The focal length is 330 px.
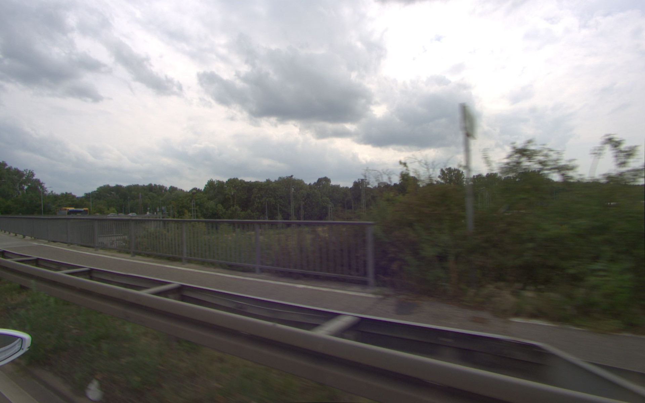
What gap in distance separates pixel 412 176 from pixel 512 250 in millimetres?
7497

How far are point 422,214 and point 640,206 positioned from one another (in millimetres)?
2618

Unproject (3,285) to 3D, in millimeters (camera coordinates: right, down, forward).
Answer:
(-5804, 1356, 5986)

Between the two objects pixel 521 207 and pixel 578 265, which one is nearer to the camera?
pixel 578 265

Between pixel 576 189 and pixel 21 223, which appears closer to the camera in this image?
pixel 576 189

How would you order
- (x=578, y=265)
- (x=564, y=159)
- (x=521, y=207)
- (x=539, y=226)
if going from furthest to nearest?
(x=564, y=159)
(x=521, y=207)
(x=539, y=226)
(x=578, y=265)

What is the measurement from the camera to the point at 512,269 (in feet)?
13.6

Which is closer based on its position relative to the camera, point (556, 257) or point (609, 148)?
point (556, 257)

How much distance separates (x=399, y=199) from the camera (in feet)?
32.9

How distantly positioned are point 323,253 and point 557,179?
4.28 meters

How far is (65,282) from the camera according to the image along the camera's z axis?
12.1 feet

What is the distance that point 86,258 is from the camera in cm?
891

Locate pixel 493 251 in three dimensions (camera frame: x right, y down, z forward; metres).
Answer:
(2.40, 0.58, 4.62)

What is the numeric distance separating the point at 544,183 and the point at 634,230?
1194mm

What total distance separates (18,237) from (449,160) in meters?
19.2

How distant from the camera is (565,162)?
4733 mm

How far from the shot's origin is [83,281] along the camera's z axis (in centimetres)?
436

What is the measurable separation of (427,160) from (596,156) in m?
5.26

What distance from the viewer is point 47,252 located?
33.3 feet

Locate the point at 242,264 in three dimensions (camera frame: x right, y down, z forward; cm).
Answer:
(-163, 110, 669)

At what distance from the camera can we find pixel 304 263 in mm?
5984

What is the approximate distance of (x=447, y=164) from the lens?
10905 mm

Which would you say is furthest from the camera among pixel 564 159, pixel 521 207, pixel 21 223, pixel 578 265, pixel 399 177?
pixel 21 223
